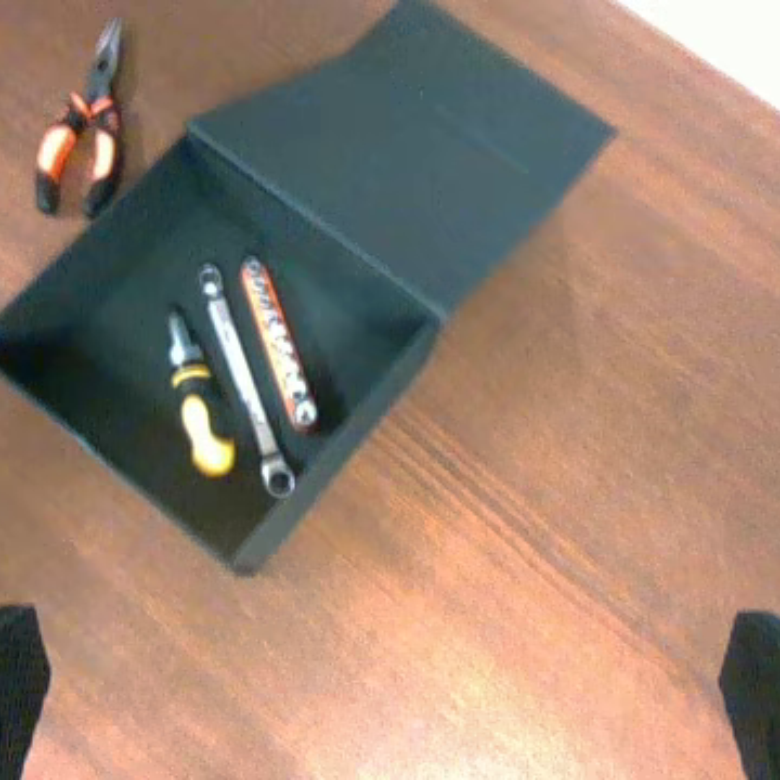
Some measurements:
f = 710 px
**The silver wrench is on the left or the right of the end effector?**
left

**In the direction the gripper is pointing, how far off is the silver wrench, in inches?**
12.3 inches

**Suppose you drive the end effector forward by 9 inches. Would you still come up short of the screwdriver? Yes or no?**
yes

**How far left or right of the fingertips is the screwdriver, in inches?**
left 4.2 inches

